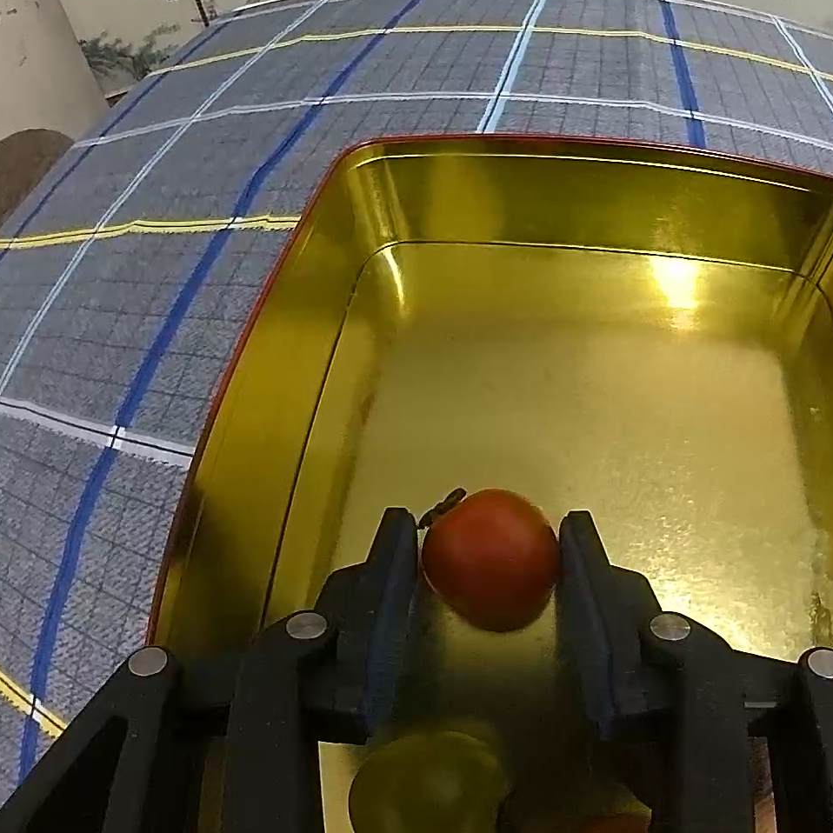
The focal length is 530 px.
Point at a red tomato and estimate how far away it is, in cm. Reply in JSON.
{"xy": [493, 558], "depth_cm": 10.8}
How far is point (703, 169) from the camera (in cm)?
14.8
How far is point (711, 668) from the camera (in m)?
0.063
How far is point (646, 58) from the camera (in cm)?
27.9
